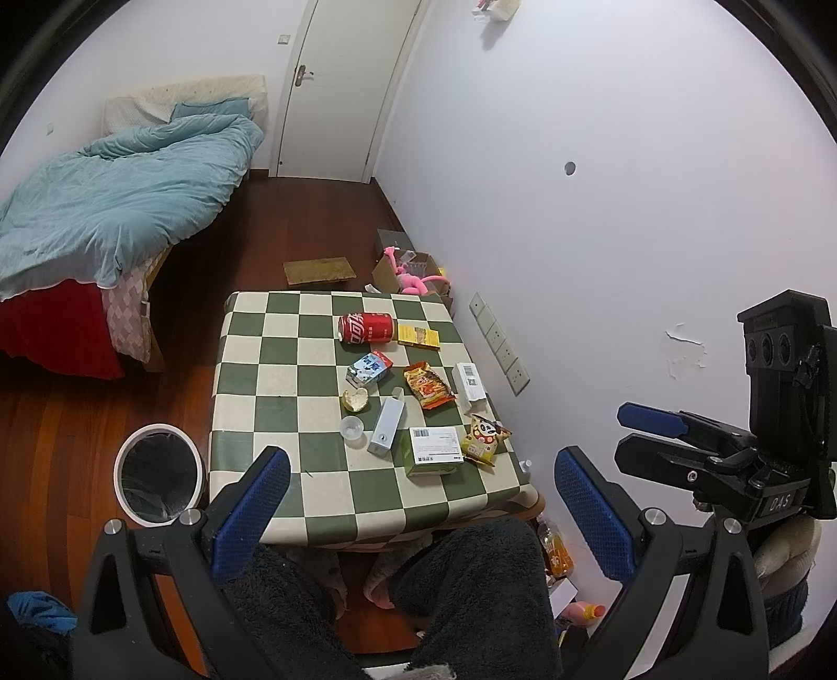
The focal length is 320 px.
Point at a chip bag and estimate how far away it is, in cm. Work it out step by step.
Position in the image: (481, 442)
Opposite edges: (475, 461), (492, 421)
Apparent size = sqrt((492 - 475)^2 + (461 - 421)^2) = 43 px
True size ≈ 8.4 cm
Distance from the camera = focal length * true size / apparent size = 320 * 8.4 / 43 = 62.5 cm
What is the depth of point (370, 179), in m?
2.64
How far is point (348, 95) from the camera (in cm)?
193.2
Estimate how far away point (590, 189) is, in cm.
73.8
